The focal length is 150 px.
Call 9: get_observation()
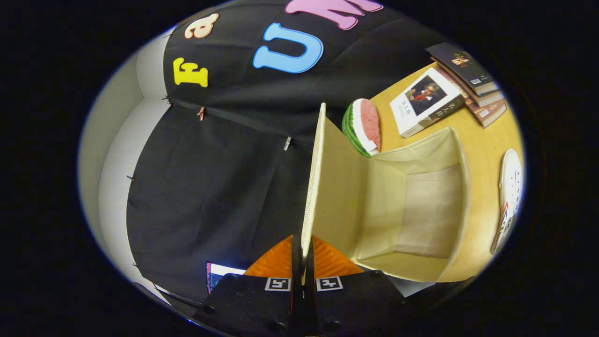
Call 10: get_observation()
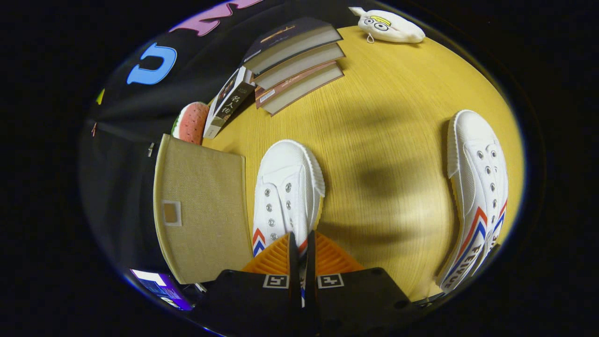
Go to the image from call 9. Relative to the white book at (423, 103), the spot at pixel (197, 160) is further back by fifty-one centimetres.
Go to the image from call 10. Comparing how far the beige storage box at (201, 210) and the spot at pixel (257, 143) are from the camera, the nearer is the beige storage box at (201, 210).
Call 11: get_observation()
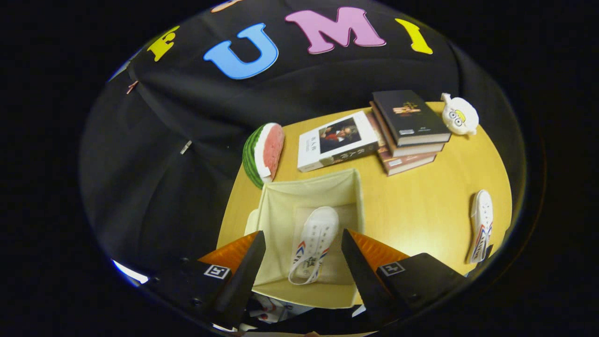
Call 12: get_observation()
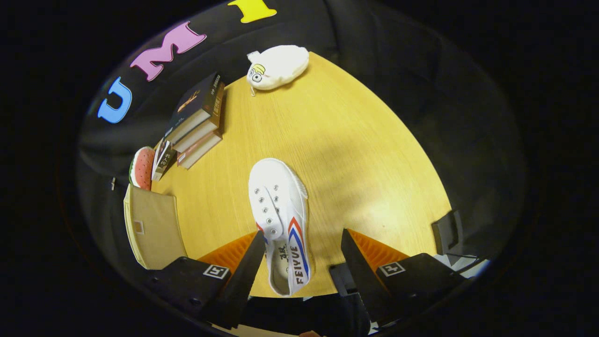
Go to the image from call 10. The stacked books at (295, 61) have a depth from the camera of eighteen centimetres.
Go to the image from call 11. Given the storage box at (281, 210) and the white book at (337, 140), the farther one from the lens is the white book.
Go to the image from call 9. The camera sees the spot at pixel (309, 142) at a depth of one hundred six centimetres.
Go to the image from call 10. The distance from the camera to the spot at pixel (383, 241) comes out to fifteen centimetres.
